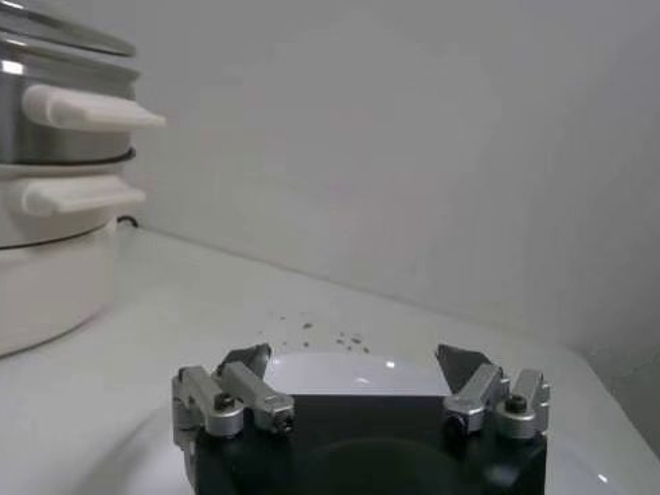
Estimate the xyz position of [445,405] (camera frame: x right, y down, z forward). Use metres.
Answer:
(0.040, 0.055, 0.152)

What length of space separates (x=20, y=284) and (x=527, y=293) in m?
0.54

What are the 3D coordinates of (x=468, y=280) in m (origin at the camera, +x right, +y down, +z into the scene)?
(0.183, 0.043, 0.579)

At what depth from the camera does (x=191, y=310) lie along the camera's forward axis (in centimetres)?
46.2

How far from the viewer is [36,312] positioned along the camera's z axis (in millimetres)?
324

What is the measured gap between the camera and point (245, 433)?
141mm

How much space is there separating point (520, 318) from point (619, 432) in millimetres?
188

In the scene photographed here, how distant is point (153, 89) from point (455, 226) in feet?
1.51

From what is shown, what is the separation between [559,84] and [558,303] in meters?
0.27

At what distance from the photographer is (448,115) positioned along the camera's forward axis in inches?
21.18

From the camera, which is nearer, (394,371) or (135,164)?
(394,371)

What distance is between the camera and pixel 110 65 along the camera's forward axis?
0.32m

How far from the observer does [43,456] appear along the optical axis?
0.841 ft

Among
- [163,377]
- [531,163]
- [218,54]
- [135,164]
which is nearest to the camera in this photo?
[163,377]

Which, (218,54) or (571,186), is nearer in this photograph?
(571,186)

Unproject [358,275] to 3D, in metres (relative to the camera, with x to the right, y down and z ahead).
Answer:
(0.039, 0.038, 0.612)

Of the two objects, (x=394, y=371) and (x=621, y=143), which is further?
(x=621, y=143)

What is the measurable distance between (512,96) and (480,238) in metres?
0.17

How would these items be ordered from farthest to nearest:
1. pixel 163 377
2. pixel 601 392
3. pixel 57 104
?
pixel 601 392 → pixel 163 377 → pixel 57 104

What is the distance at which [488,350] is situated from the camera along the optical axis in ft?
1.70

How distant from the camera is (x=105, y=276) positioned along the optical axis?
1.283 ft

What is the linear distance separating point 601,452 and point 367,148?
0.41 metres

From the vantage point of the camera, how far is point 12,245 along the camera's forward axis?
0.30 m
